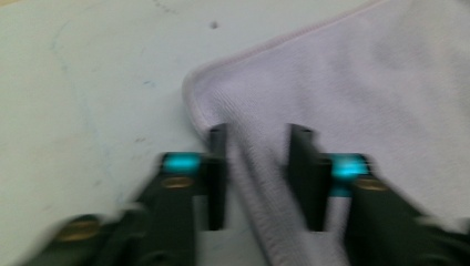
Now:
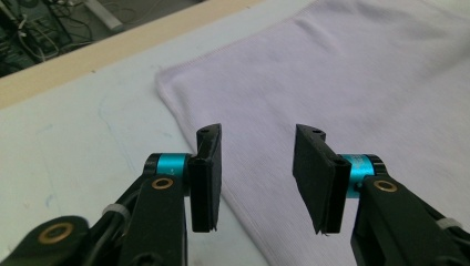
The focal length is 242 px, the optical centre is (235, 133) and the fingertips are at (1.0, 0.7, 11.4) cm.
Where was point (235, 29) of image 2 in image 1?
out of view
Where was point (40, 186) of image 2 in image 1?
out of view
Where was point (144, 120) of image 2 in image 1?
[118, 59]
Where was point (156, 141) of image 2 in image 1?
[132, 90]
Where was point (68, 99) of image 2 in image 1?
[11, 24]
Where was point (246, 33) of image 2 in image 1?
out of view
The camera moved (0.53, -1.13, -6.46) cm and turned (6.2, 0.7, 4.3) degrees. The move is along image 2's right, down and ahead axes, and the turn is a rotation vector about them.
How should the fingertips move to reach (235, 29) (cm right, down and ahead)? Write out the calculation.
Same point in image 1: out of view, so can't triangulate
Estimated depth ≈ 28.2 cm
Right of the camera = (x - centre x) × depth / focal length = (235 - 235) × 28.2 / 242 = 0.0 cm
Down from the camera = (y - centre y) × depth / focal length = (29 - 133) × 28.2 / 242 = -12.1 cm
From the fingertips = (right, down, depth) - fingertips = (0.0, -12.1, 28.2) - (1.0, 0.7, 11.4) = (-1.0, -12.8, 16.8) cm
Between the fingers? no
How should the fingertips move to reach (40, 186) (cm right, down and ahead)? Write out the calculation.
Same point in image 1: out of view, so can't triangulate
Estimated depth ≈ 17.6 cm
Right of the camera ≈ -14.4 cm
Down from the camera ≈ 4.0 cm
From the fingertips = (right, down, depth) - fingertips = (-14.4, 4.0, 17.6) - (1.0, 0.7, 11.4) = (-15.4, 3.3, 6.2) cm
Between the fingers? no
